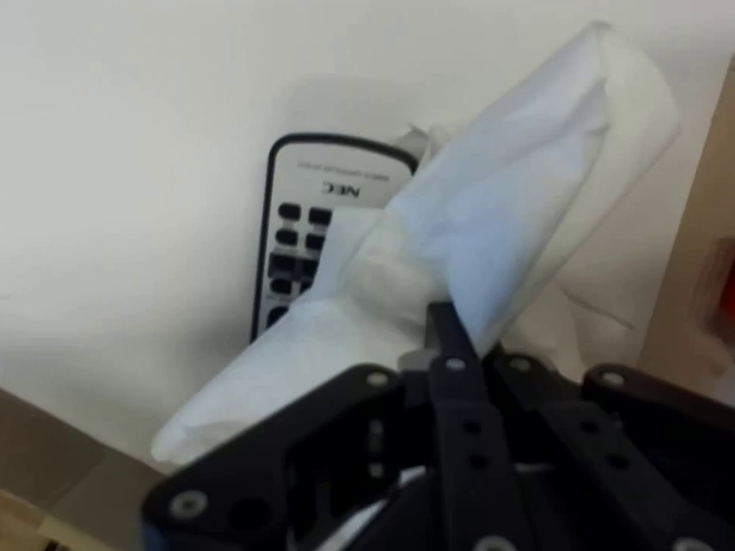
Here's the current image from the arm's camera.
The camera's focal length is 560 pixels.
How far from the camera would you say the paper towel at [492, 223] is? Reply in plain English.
14.8 centimeters or so.

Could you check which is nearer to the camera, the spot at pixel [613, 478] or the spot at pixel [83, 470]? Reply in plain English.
Should be the spot at pixel [613, 478].

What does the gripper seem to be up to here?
It seems to be moving a crumpled white tissue or cloth over or off a remote control.

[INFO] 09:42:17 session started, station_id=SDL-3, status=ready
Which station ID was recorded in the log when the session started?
The log recorded the station ID as SDL-3.

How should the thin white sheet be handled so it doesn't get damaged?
Pinch it gently and lift it slowly, since it looks thin and could tear.

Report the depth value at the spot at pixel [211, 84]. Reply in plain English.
19.4 centimeters from the camera.

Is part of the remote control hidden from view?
Yes, partly hidden.

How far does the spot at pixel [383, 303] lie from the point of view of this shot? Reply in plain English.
It's roughly 17.1 centimeters from the lens.

